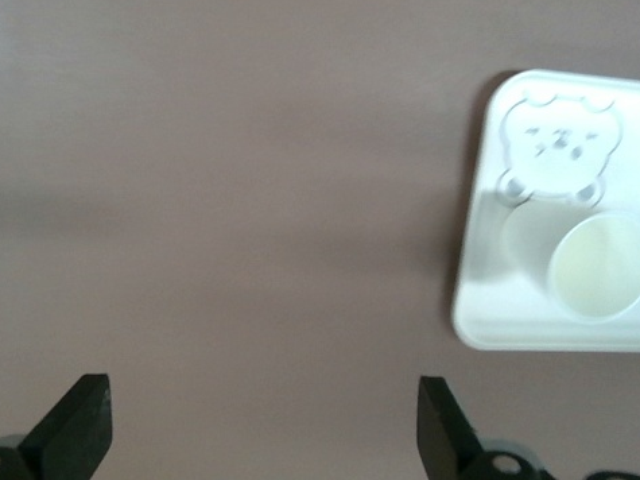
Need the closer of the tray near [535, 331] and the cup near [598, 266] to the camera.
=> cup
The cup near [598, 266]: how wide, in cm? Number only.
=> 9.6
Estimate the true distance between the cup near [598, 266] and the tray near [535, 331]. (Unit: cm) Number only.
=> 10.6
